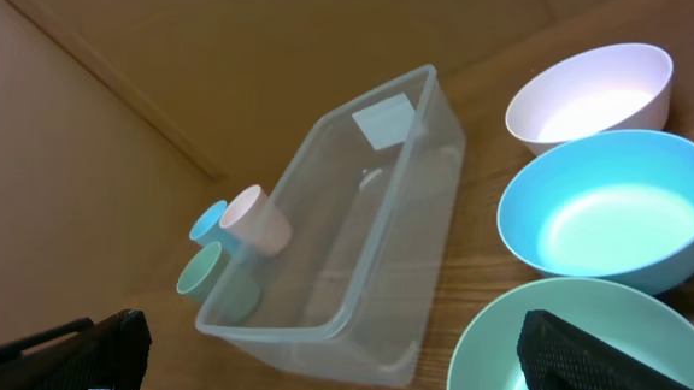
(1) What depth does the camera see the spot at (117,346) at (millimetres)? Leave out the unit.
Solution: 80
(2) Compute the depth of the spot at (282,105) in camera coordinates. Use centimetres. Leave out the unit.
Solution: 77.9
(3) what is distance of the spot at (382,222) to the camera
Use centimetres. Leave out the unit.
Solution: 27.3
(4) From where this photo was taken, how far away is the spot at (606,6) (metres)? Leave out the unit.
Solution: 0.479
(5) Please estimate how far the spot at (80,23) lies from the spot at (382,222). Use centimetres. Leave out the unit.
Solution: 88.4
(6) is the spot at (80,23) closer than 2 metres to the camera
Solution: yes
